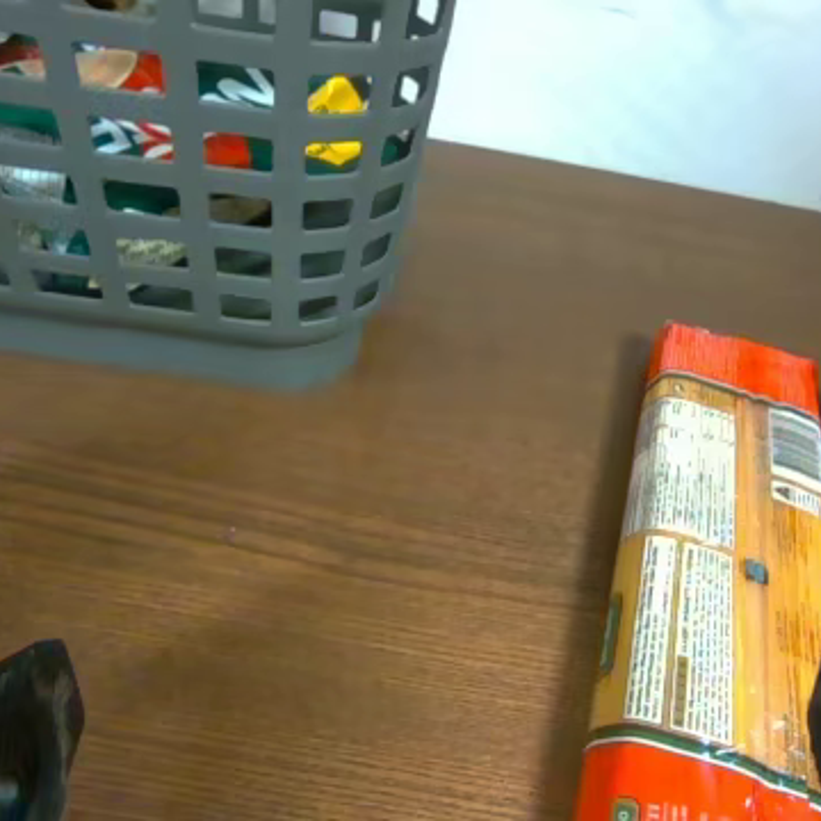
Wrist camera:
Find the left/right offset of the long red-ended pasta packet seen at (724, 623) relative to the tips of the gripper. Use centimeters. right: 9 centimeters
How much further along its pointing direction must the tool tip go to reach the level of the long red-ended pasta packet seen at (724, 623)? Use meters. 0.12 meters
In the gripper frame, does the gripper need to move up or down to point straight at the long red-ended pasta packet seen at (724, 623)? down
